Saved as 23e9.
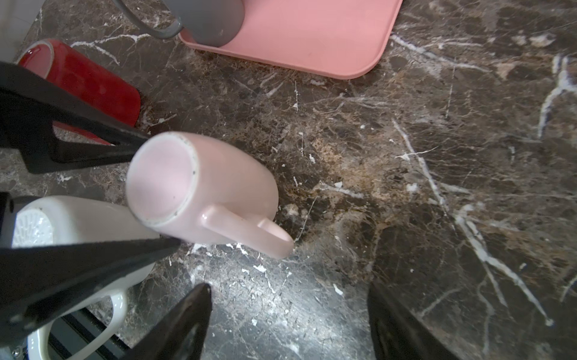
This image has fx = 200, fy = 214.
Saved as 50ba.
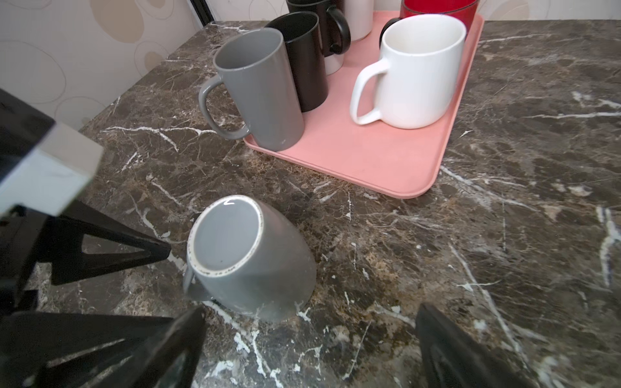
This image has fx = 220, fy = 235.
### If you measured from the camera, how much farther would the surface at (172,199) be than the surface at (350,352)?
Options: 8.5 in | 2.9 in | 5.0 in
5.0 in

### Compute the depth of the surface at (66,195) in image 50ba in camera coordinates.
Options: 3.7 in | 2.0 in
3.7 in

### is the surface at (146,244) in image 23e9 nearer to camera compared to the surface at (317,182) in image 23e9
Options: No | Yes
Yes

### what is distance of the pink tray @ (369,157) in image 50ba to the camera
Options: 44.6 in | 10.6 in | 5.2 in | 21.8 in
10.6 in

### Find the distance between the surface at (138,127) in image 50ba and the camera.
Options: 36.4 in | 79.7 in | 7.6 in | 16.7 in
16.7 in

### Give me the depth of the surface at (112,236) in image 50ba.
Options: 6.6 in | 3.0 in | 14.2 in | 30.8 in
6.6 in

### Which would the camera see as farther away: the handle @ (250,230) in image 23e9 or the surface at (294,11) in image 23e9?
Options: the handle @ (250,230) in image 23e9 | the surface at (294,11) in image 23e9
the surface at (294,11) in image 23e9

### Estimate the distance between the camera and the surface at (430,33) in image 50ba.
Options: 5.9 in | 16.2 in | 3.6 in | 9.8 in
9.8 in

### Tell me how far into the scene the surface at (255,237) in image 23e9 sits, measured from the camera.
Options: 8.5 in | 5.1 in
5.1 in

